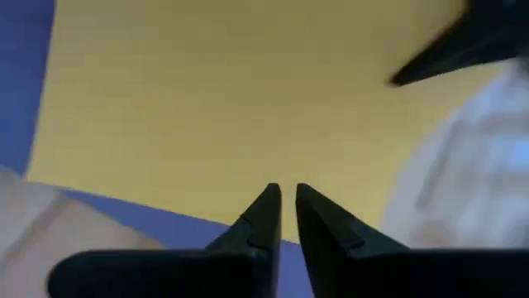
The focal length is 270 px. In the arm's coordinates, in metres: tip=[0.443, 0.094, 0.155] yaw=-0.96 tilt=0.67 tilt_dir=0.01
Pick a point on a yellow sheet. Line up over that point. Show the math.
Yellow sheet: pixel (216, 98)
Where the gripper would land: (215, 201)
Offset right in the image ≈ -0.007 m
Offset up in the image ≈ 0.086 m
Image right, in the arm's axes = (cos(yaw), sin(yaw)) = (cos(-0.96), sin(-0.96)) = (0.574, -0.819)
Image up, in the arm's axes = (-sin(yaw), cos(yaw)) = (0.819, 0.574)
Move = offset right × image right + offset up × image up = -0.007 × (0.574, -0.819) + 0.086 × (0.819, 0.574) = (0.066, 0.055) m
Goal = tip + move = (0.443, 0.094) + (0.066, 0.055) = (0.509, 0.149) m
Length of the move = √(0.066² + 0.055²) = 0.086 m
Lined up already (within 0.02 m)? 0.086 ≥ 0.02, so no
